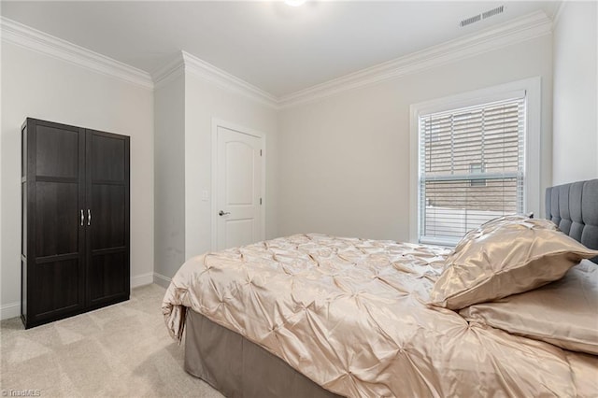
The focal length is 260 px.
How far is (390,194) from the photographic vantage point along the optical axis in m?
3.22

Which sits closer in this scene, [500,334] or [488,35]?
[500,334]

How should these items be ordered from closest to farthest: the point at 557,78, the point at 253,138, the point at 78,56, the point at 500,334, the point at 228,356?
the point at 500,334, the point at 228,356, the point at 557,78, the point at 78,56, the point at 253,138

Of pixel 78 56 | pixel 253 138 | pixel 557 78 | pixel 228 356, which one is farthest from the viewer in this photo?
pixel 253 138

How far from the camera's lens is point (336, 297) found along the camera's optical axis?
1.11m

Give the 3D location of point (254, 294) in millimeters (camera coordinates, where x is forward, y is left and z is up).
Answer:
(1310, 227, -489)

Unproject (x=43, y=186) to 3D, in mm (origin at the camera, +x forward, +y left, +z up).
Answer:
(2369, 2361, 117)

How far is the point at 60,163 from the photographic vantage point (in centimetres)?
247

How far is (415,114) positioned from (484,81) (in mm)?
696

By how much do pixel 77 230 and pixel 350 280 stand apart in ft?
9.17

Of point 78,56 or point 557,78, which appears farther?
point 78,56

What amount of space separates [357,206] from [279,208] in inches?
57.0

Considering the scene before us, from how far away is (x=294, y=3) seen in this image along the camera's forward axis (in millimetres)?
2148

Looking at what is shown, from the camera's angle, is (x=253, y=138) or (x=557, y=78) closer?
(x=557, y=78)

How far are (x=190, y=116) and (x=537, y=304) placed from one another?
3.38 meters

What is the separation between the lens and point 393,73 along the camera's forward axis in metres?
3.17

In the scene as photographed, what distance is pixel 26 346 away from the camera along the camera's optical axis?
6.57 feet

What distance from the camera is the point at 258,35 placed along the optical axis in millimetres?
2668

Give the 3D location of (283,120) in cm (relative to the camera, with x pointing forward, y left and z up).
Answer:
(434, 26, 134)

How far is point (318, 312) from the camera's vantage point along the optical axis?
42.9 inches

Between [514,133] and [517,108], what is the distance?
0.24m

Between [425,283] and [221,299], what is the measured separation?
3.52 ft

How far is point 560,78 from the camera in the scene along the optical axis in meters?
2.11
